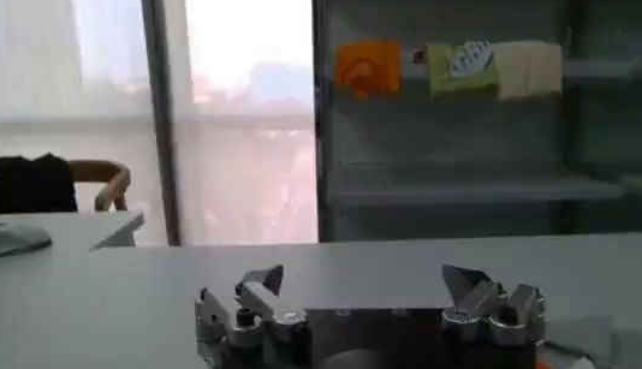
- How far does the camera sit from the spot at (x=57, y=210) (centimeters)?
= 156.5
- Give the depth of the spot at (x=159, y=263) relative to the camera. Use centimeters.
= 58.0
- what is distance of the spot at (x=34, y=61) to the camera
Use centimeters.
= 172.6
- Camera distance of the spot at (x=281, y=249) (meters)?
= 0.614
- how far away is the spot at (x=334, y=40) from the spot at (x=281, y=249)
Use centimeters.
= 106.8
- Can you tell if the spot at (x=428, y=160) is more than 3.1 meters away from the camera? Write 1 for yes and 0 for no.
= 0
